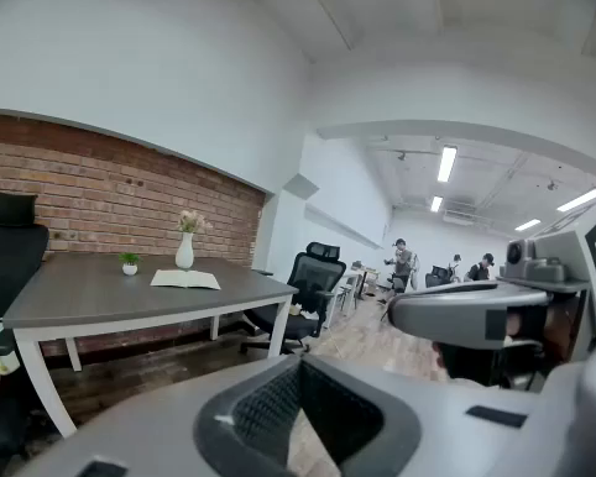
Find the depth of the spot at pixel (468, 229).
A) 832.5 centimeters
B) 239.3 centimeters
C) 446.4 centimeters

C)

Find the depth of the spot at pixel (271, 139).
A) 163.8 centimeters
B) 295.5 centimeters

A)

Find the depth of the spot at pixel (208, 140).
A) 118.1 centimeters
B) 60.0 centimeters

A)

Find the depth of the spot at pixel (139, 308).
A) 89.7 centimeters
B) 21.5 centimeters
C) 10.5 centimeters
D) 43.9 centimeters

D)

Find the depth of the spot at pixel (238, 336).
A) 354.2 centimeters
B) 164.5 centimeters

B)

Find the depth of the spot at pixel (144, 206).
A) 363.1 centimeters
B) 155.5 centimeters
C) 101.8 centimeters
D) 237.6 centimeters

C)

